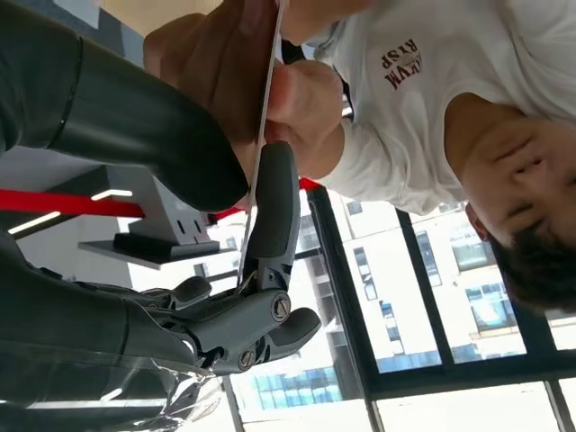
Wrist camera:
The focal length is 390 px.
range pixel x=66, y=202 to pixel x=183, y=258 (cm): 33
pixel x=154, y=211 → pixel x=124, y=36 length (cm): 53
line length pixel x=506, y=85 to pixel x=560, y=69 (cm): 7
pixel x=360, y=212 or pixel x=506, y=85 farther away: pixel x=360, y=212
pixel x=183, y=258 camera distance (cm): 104
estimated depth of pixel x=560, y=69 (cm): 54
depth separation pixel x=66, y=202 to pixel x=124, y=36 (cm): 19
